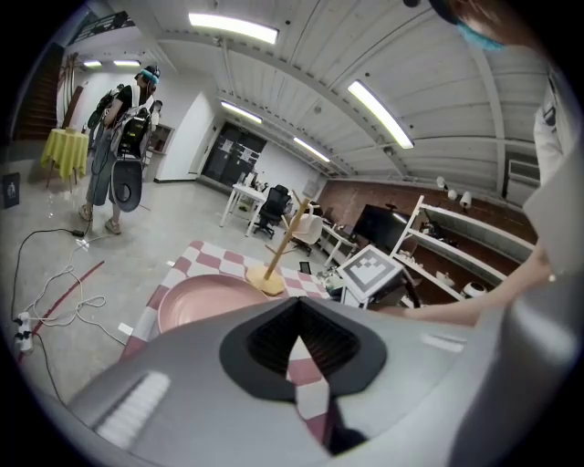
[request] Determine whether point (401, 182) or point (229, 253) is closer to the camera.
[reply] point (229, 253)
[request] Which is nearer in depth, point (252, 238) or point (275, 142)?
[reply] point (252, 238)
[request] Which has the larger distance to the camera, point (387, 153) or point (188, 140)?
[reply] point (188, 140)
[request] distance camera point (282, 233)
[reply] 389 centimeters
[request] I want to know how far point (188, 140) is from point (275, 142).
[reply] 289 centimeters
